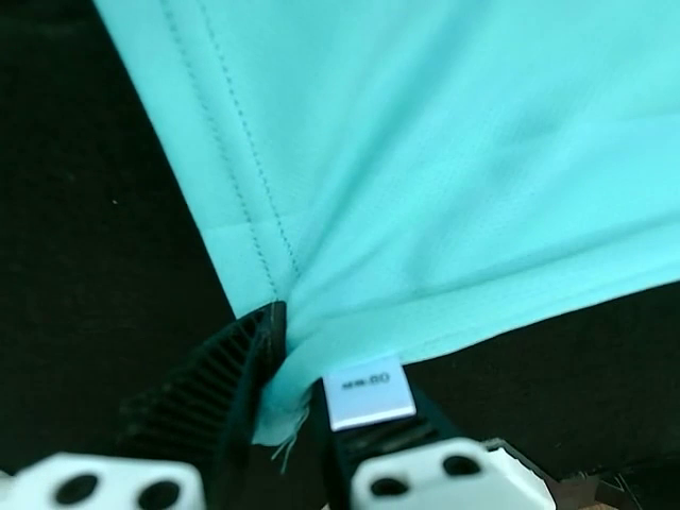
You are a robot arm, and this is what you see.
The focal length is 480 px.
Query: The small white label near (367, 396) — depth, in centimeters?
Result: About 9.4 cm
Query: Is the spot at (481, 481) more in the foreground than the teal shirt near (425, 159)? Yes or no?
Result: Yes
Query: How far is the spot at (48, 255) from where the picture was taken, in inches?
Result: About 5.7 in
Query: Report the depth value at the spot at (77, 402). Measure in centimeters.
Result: About 17.7 cm
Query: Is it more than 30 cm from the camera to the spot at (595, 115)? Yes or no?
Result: No
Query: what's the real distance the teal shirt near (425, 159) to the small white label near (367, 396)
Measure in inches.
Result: About 2.5 in
